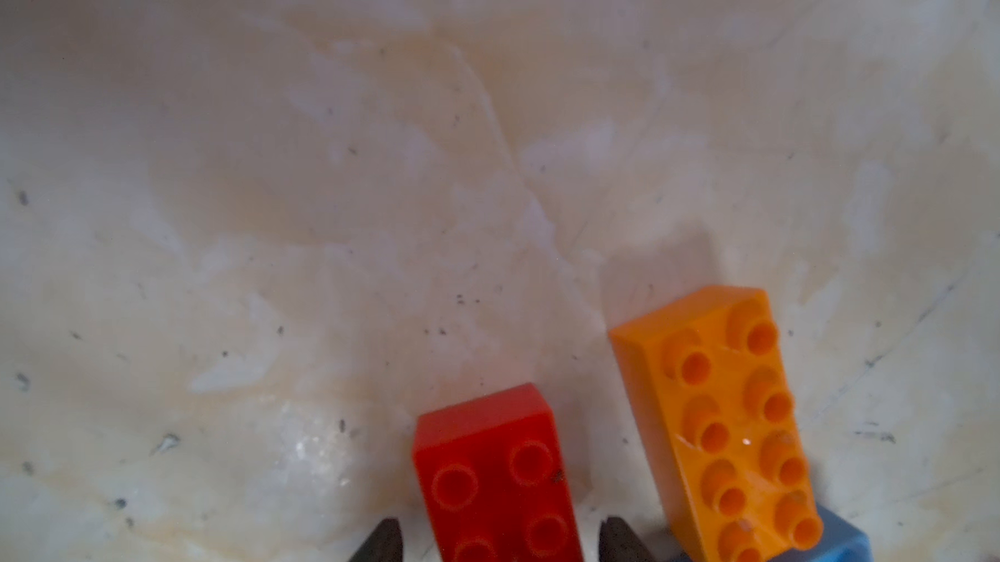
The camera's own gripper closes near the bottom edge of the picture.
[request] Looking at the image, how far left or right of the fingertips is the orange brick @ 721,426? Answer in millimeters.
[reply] right by 51 mm
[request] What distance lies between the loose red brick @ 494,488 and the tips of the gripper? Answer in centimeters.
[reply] about 2.5 cm
